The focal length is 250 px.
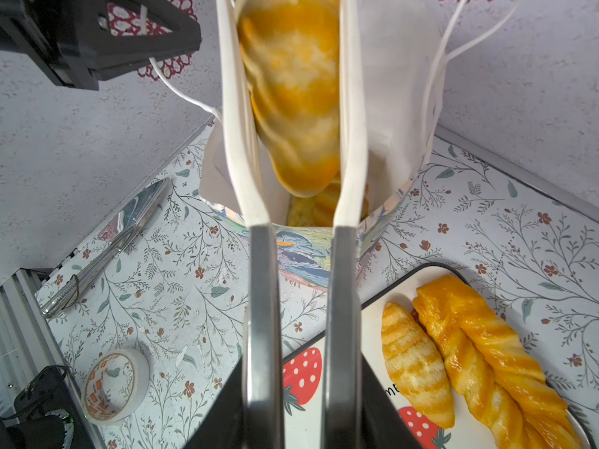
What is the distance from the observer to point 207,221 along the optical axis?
0.482m

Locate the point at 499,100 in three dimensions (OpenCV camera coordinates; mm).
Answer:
(320, -184, 392)

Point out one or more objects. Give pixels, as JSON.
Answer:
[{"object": "glossy golden-orange striped roll", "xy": [297, 116]}]

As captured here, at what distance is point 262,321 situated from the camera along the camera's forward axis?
2.63 inches

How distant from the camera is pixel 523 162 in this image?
16.80 inches

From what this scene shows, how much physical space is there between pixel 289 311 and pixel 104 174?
47.8 cm

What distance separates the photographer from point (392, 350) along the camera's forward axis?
1.063 ft

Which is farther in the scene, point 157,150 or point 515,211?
point 157,150

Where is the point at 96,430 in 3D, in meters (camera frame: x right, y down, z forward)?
(-0.307, 0.290, 0.390)

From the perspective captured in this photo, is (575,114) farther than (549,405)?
Yes

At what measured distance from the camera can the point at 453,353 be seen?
0.311 m

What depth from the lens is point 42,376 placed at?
16.59 inches

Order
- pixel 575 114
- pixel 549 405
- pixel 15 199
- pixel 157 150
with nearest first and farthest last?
1. pixel 549 405
2. pixel 575 114
3. pixel 15 199
4. pixel 157 150

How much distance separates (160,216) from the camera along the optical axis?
50.5 cm

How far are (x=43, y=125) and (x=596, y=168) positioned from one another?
2.854 ft

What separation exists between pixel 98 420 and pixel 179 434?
120 millimetres

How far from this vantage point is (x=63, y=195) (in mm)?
503

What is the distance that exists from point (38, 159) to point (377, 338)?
24.78 inches
